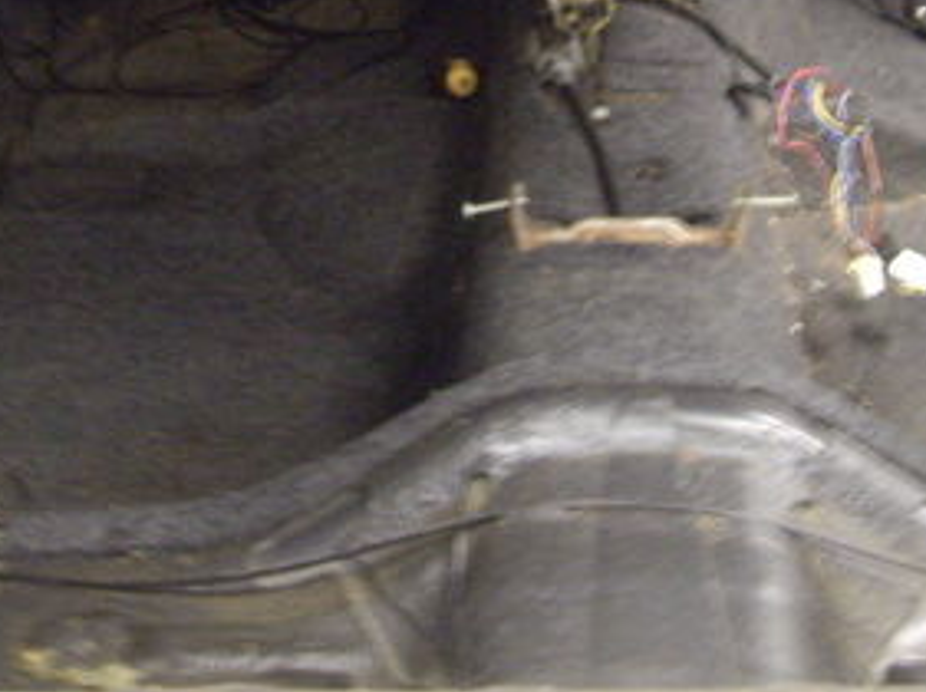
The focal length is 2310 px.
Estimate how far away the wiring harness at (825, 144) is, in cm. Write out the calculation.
Edge pixels: (779, 82), (886, 245)
Physical span ≈ 16.2 cm
Span in the image = √((886 − 779)² + (245 − 82)²) = 195 px
Distance from the camera = focal length × physical span / span in the image = 2310 × 16.2 / 195 = 191.9 cm
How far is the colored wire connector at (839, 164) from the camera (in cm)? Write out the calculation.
Edge pixels: (777, 84), (886, 246)
Physical span ≈ 16.2 cm
Span in the image = √((886 − 777)² + (246 − 84)²) = 195 px
Distance from the camera = focal length × physical span / span in the image = 2310 × 16.2 / 195 = 191.9 cm
